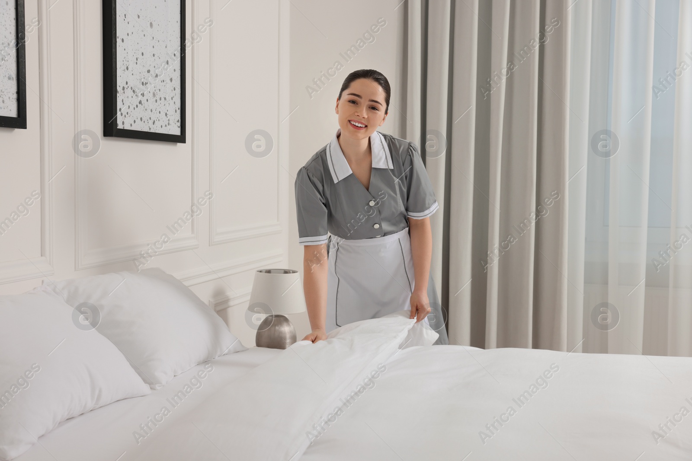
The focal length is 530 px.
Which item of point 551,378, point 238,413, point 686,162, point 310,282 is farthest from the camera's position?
point 686,162

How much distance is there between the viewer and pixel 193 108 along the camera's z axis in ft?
6.75

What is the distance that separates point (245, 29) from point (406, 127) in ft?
3.65

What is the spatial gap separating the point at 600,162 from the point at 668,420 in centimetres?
209

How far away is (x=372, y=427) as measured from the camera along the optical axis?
1059 mm

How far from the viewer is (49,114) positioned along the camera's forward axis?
146 cm

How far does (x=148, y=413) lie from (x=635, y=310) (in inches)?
100

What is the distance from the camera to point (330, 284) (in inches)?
83.2

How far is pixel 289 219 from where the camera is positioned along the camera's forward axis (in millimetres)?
2896

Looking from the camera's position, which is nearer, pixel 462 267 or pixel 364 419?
pixel 364 419

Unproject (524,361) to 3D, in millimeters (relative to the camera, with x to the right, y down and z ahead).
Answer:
(498, 366, 1487)

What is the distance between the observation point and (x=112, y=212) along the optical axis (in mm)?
1695

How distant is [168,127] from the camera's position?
1910 mm

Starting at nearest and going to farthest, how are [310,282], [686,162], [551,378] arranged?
1. [551,378]
2. [310,282]
3. [686,162]

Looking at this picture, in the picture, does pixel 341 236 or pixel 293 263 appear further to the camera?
pixel 293 263

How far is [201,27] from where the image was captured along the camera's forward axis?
2100 millimetres

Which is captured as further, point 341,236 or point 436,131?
point 436,131

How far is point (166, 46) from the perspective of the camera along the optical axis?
1.88 meters

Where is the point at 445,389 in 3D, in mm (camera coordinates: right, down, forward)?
(244, 390, 1310)

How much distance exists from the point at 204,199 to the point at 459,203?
149 centimetres

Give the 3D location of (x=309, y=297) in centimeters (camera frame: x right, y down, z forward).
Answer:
(-12, 23, 181)

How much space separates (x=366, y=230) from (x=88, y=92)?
1020 millimetres

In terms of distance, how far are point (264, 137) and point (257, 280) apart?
775 millimetres
